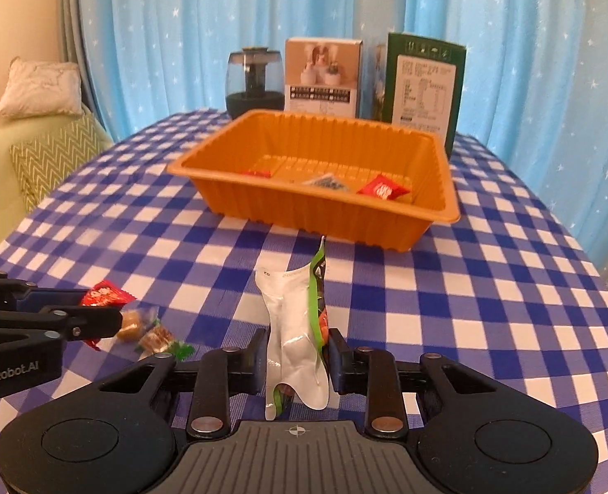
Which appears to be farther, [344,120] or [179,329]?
[344,120]

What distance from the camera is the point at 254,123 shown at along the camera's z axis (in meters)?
0.41

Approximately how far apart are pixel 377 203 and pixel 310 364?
0.14 metres

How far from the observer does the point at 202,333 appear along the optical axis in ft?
0.68

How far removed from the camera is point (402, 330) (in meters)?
0.21

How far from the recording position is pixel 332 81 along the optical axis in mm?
489

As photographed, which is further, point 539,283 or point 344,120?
point 344,120

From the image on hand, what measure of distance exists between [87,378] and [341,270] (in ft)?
0.73

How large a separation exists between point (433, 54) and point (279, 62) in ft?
1.03

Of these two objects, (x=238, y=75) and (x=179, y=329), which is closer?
(x=179, y=329)

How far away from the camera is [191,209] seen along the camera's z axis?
0.33m

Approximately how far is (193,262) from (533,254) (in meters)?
0.37

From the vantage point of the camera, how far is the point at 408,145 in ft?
1.24

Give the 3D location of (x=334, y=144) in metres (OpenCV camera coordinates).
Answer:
(0.042, -0.142, 0.406)

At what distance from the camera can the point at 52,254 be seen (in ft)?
0.88

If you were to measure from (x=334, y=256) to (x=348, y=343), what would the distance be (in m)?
0.09

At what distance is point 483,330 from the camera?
208 millimetres

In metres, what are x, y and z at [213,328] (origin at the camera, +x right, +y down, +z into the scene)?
(-0.065, 0.059, 0.210)

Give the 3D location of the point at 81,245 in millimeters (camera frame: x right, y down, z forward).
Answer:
(-251, -5, 282)

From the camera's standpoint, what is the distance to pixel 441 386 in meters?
0.07

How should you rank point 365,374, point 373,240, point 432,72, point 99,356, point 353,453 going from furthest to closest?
point 432,72
point 373,240
point 99,356
point 365,374
point 353,453

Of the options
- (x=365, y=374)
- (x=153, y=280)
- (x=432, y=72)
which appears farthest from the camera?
(x=432, y=72)

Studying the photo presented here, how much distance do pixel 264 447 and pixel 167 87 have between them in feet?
3.93
